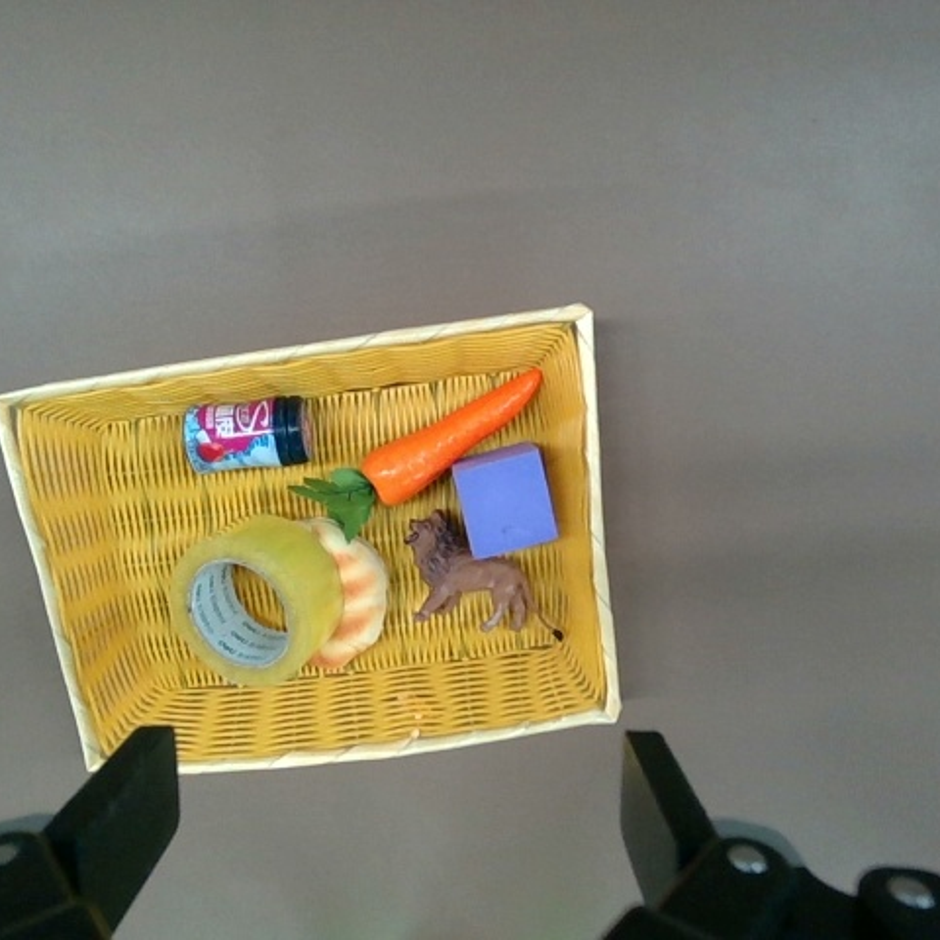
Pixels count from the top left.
Held up as a printed transparency and seen from its reverse side, which side of the tape would the lion figurine be on, right or left?
A: left
B: right
A
A cursor meant for the tape was placed on the purple block located at <502, 484> by mistake. Which direction, as seen in this photo, corrects it: left or right?
A: right
B: left
B
If a tool sits on the right side of the purple block located at <502, 484> in the camera's view and pushes it sideways, will the purple block located at <502, 484> move away from the gripper?
A: no
B: yes
A
